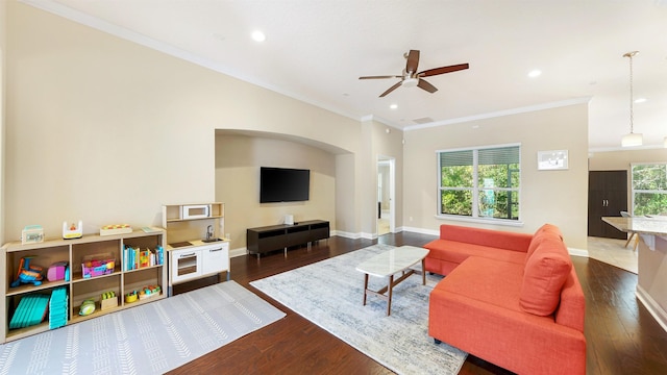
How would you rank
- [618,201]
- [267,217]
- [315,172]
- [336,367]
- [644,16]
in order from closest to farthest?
[336,367] < [644,16] < [267,217] < [315,172] < [618,201]

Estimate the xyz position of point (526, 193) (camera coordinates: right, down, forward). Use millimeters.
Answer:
(4263, 126, 5453)

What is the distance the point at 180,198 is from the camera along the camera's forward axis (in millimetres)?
3361

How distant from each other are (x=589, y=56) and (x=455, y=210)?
4053 millimetres

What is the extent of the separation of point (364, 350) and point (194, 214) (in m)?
2.75

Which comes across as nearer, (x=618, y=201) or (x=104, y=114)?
(x=104, y=114)

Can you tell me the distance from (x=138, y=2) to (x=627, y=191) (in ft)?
41.2

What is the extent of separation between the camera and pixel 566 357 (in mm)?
1545

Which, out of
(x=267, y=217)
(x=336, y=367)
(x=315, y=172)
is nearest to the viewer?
(x=336, y=367)

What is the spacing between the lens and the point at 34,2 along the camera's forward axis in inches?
96.0

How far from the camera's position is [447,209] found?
666 centimetres

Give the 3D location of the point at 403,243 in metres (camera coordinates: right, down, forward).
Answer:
(1.64, 1.30, 5.77)

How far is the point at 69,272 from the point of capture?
2.43 meters

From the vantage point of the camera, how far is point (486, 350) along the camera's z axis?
1828 mm

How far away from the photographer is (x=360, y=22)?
2.67m

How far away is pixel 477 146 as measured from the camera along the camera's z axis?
6066 mm

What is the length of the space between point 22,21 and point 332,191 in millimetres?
5518

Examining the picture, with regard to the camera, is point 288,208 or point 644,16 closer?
point 644,16

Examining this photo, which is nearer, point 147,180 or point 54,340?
point 54,340

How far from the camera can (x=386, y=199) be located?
41.0 ft

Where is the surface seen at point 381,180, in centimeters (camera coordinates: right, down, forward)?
(238, -33, 1215)

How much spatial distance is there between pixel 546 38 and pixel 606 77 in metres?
1.98

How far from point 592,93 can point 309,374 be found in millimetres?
6285
